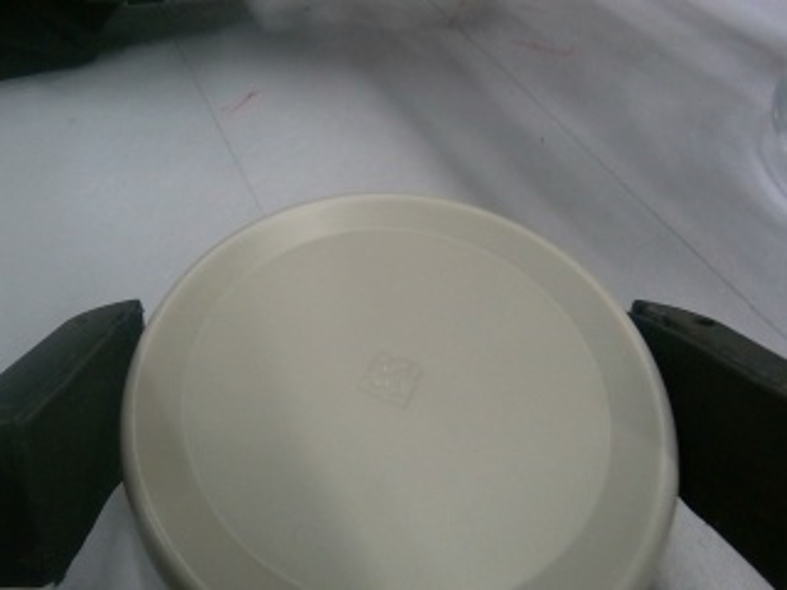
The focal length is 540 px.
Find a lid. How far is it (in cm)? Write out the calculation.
Location: (392, 394)
Edge pixels: (126, 392), (662, 392)
Apparent span = 662 - 126 = 536 px
Actual span ~ 7.6 cm
Depth = focal length * actual span / apparent span = 540 * 7.6 / 536 = 7.7 cm
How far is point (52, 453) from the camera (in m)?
0.06
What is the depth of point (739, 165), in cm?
14.7
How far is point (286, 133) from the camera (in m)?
0.16
